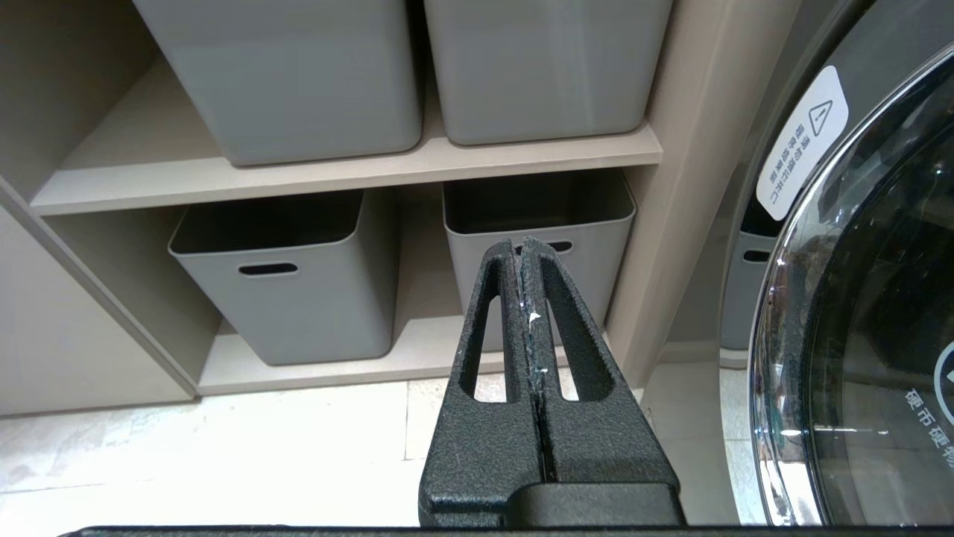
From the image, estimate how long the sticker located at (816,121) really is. Approx. 3.7 inches
